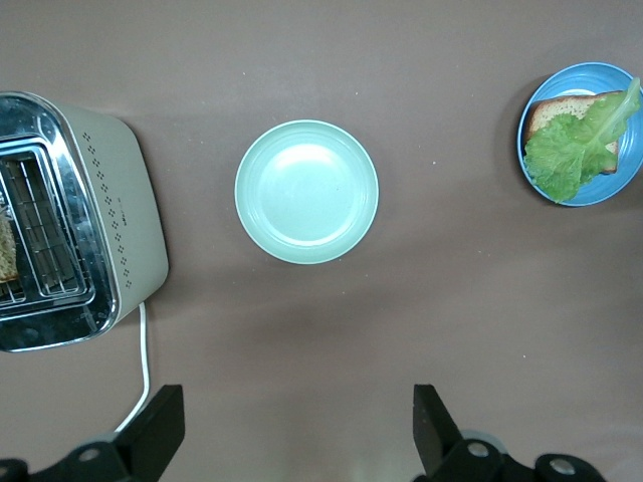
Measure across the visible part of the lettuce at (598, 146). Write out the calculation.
Real size ≈ 9.0 cm
Opposite edges: (576, 117), (613, 167)
Apparent size = √((613 - 576)² + (167 - 117)²) = 62 px
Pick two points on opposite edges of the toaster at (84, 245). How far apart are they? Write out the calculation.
Real size ≈ 24.1 cm
Opposite edges: (84, 109), (84, 339)
Apparent size = 339 - 109 = 230 px
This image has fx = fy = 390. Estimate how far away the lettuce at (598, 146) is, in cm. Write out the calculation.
Depth = focal length × real size / apparent size = 390 × 9.0 / 62 = 56.6 cm
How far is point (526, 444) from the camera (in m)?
0.663
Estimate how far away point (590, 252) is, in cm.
60.5
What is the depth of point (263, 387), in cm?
61.3
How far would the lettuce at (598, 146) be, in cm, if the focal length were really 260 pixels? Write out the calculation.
Depth = focal length × real size / apparent size = 260 × 9.0 / 62 = 37.7 cm
